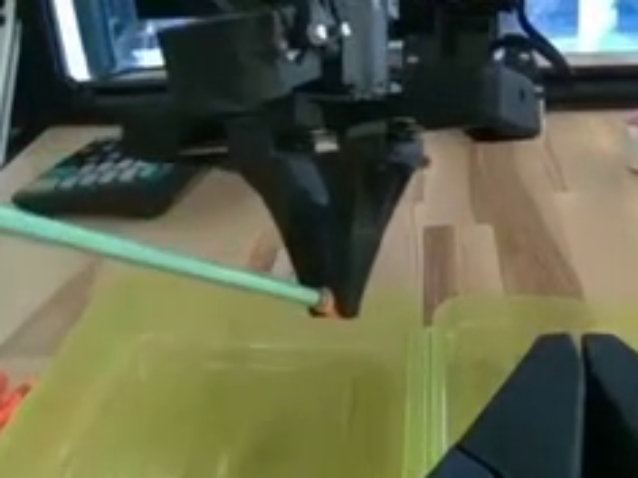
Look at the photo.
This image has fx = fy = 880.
Question: Please estimate how far the surface at 465,411 lies from the surface at 109,289. (in mm) No need to be exact.
Answer: Approximately 230 millimeters.

Question: How far is the surface at 63,180 from where the picture was taken (mm)? No need to be exact.
Answer: Close to 632 millimeters.

Question: So how far away from us is the surface at 547,400 in this picture (mm)? No need to be exact.
Answer: Looks like 82 millimeters.

